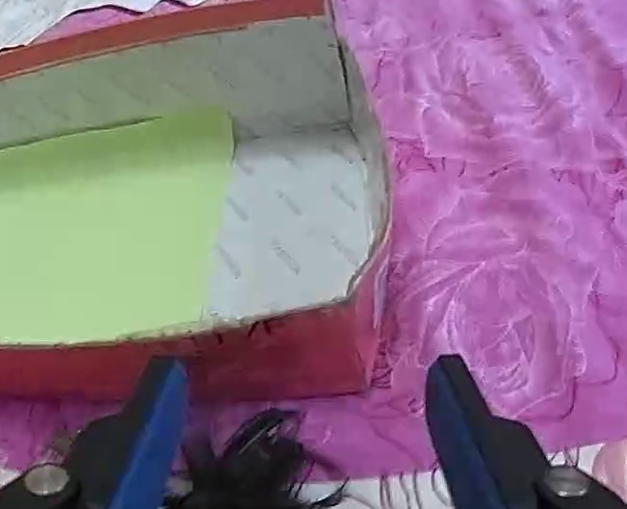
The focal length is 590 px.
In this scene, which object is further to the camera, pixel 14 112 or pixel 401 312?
pixel 14 112

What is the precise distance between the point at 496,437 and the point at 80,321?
218 millimetres

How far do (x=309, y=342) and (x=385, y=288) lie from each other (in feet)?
0.157

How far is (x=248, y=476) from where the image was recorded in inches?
6.88

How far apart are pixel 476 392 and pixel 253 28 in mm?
219

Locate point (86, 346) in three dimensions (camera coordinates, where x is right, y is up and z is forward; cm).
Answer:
(-7.6, -3.2, 18.7)

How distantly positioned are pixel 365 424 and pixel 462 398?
4.43 inches

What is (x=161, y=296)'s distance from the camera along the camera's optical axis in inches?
10.20

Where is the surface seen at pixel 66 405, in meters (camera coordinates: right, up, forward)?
(-0.103, -0.065, 0.229)

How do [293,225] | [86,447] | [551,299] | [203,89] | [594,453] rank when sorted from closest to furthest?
[86,447], [594,453], [551,299], [293,225], [203,89]

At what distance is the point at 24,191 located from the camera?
1.093 ft

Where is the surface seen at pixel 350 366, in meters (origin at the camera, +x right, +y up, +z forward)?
(0.013, -0.038, 0.201)

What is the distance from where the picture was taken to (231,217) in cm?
28.3

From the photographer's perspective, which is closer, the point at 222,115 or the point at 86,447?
the point at 86,447

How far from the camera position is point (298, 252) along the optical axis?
260 mm

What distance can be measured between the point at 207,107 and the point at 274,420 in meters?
0.181

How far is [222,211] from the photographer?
288mm

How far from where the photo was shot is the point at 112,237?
0.292 meters

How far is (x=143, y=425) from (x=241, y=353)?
0.101 meters

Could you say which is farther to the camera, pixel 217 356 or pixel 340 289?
pixel 340 289

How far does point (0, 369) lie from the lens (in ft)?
0.679

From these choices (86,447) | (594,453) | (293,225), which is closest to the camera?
(86,447)

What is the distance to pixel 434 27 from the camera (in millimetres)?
373
